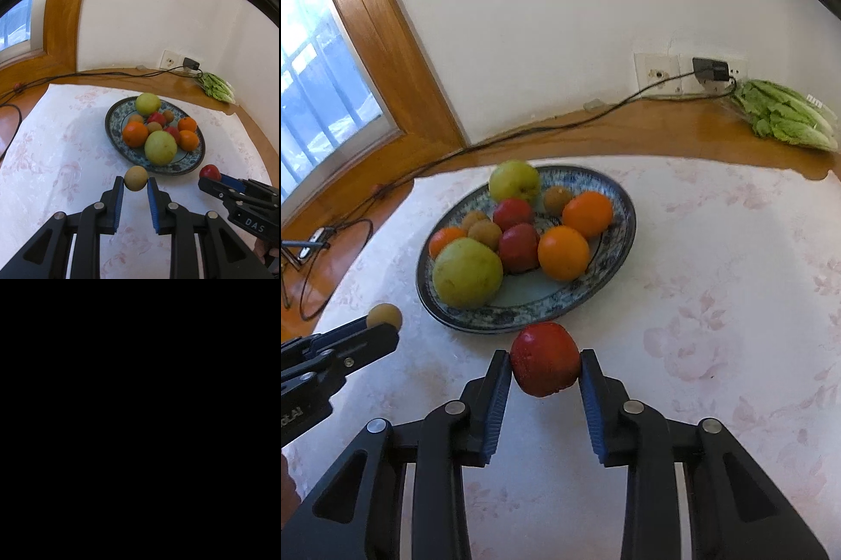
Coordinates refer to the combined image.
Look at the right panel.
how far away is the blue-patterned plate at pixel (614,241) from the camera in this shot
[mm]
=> Somewhere near 172mm.
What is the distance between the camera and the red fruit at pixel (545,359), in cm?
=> About 11cm from the camera.
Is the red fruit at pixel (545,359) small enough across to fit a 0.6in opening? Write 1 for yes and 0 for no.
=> 0
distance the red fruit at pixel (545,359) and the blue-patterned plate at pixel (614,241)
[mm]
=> ~99mm
